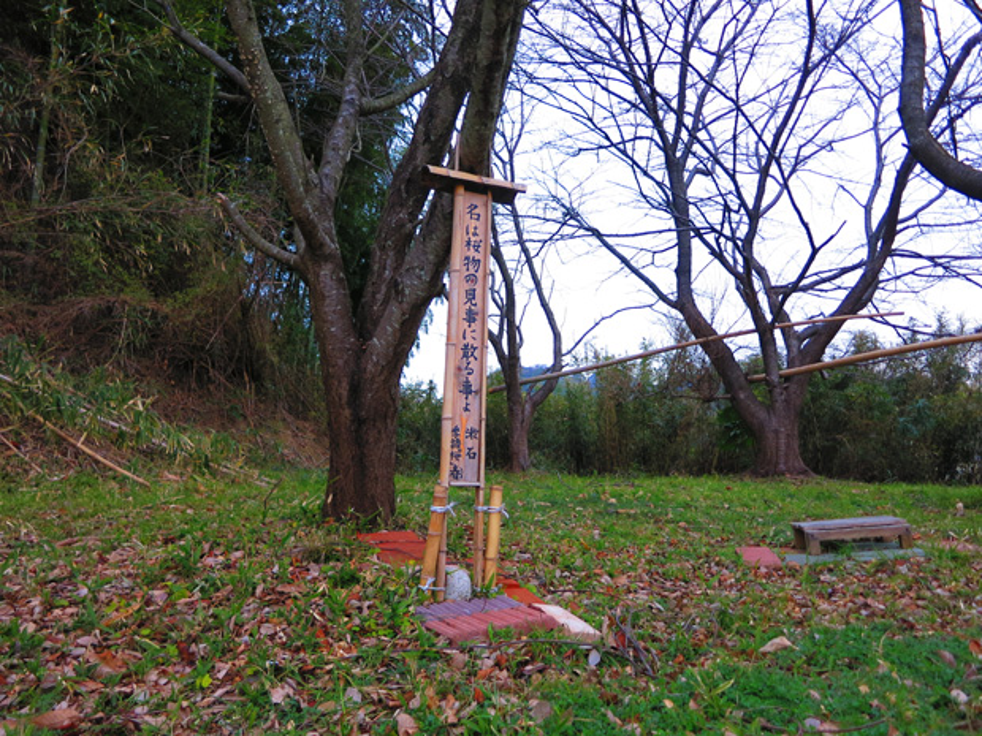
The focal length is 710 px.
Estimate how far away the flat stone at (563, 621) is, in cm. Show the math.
Endpoints: (535, 603), (596, 640)
Physical span: about 28.9 cm
Apparent span = sqrt((596 - 535)^2 + (640 - 603)^2) = 71 px
Distance from the camera = focal length * physical span / apparent span = 710 * 28.9 / 71 = 289.0 cm
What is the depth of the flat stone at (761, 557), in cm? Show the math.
Endpoints: (740, 556), (781, 559)
Physical span: about 24.8 cm
Apparent span = sqrt((781 - 740)^2 + (559 - 556)^2) = 41 px
Distance from the camera = focal length * physical span / apparent span = 710 * 24.8 / 41 = 429.5 cm
